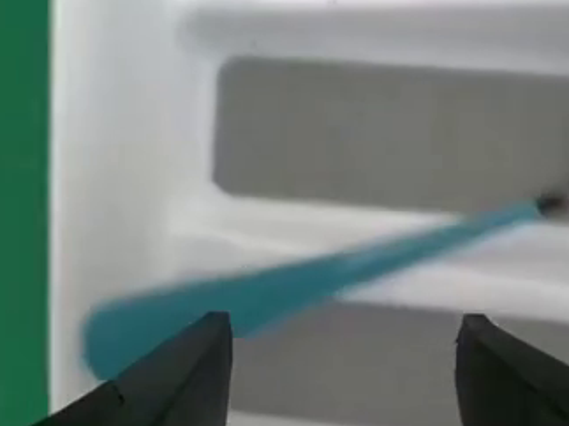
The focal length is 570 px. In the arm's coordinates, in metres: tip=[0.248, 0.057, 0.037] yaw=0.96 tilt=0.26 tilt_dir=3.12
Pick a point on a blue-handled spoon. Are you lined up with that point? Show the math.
Blue-handled spoon: pixel (305, 275)
Spot straight below the gripper: (351, 288)
Error right in the image ≈ -0.011 m
Error up in the image ≈ 0.004 m
Image right, in the arm's axes = (cos(yaw), sin(yaw)) = (cos(0.96), sin(0.96)) = (0.574, 0.819)
Image up, in the arm's axes = (-sin(yaw), cos(yaw)) = (-0.819, 0.574)
Move = error right × image right + error up × image up = -0.011 × (0.574, 0.819) + 0.004 × (-0.819, 0.574) = (-0.010, -0.007) m
Target = tip + move = (0.248, 0.057) + (-0.010, -0.007) = (0.238, 0.050) m
Length of the move = √((-0.010)² + (-0.007)²) = 0.012 m
Lined up (within 0.02 m)? 0.012 < 0.02, so yes
